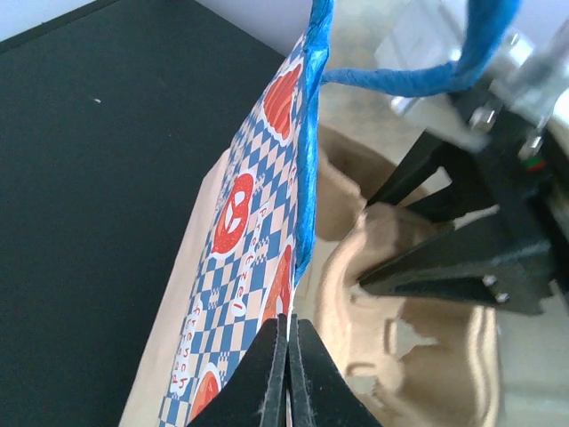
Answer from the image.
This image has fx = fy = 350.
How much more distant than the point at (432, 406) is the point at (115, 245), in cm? 21.8 cm
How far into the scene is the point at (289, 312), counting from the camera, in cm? 9.0 cm
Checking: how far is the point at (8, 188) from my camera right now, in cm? 39.3 cm
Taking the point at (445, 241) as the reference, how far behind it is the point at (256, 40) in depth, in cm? 50.7 cm
